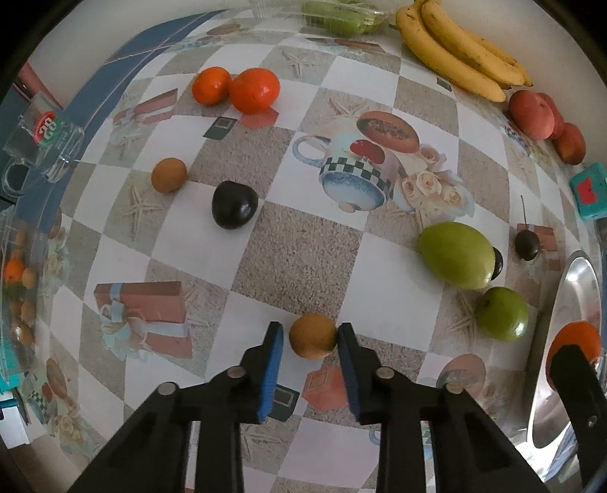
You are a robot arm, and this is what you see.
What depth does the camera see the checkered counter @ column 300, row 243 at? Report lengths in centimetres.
About 14.1 centimetres from the camera.

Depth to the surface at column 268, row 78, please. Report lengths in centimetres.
Roughly 12.7 centimetres.

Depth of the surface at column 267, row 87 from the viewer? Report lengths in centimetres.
The depth is 13.0 centimetres.

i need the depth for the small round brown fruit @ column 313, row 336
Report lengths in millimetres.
It's about 113 millimetres away.

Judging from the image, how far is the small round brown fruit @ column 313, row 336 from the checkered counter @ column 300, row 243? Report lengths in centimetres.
~5.7 centimetres

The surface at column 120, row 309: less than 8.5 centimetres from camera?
no

